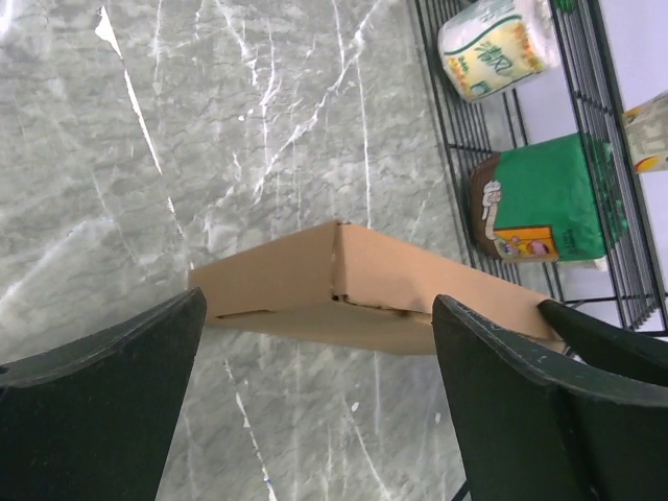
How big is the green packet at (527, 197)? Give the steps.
True size ≈ 11.3 cm
Opposite edges: (472, 197), (594, 197)
Apparent size = 594 - 472 = 122 px
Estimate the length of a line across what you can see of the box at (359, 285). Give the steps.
True size ≈ 18.6 cm
Opposite edges: (209, 264), (538, 311)
Apparent size = sqrt((538 - 209)^2 + (311 - 264)^2) = 332 px
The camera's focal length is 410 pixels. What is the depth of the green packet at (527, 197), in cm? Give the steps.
Depth = focal length * true size / apparent size = 410 * 11.3 / 122 = 38.0 cm
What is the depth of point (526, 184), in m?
0.396
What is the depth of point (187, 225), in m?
0.245
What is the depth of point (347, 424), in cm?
30.1
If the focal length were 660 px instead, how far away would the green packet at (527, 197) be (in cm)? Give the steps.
Depth = focal length * true size / apparent size = 660 * 11.3 / 122 = 61.1 cm
